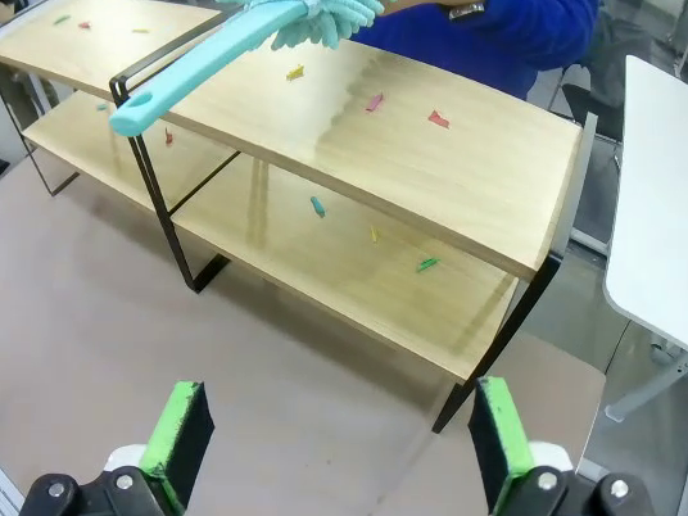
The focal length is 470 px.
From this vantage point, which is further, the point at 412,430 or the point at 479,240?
the point at 412,430

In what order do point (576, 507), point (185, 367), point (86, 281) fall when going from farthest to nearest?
point (86, 281) → point (185, 367) → point (576, 507)

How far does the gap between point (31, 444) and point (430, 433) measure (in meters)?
0.546

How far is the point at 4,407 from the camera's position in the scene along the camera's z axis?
530mm

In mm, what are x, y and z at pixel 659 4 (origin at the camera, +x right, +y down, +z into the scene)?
(3378, -2685, 3573)

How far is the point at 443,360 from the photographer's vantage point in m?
0.440

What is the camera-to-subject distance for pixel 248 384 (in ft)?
1.917

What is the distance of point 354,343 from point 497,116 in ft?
1.187

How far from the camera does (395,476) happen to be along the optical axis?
0.518 m

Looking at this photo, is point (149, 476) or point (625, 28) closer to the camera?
point (149, 476)

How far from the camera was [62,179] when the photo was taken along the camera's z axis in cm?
81.3

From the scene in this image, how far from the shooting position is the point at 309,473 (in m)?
0.517

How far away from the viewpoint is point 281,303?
65.9 cm

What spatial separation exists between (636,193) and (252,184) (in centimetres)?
78.3

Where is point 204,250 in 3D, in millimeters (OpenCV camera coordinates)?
(-220, -12, 713)

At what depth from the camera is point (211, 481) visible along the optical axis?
1.650ft

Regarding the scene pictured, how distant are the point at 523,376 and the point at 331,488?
29.9 cm

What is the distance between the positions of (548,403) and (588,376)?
8.3cm

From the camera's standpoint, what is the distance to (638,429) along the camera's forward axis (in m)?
1.315

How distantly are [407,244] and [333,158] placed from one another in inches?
8.11

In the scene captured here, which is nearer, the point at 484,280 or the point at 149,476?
the point at 149,476

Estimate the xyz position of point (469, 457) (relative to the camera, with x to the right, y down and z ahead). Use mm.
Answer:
(159, 249, 532)

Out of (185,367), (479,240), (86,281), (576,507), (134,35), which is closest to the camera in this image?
(576,507)
